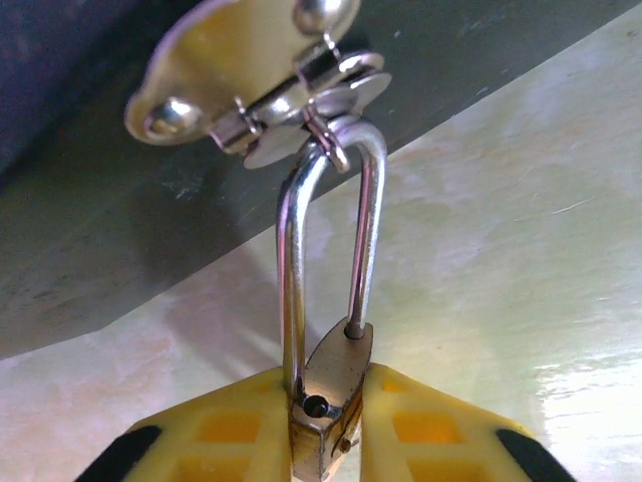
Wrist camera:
sideways move needed to align with the little gold padlock @ <335, 372>? I need it in cm.
Answer:
0.2 centimeters to the right
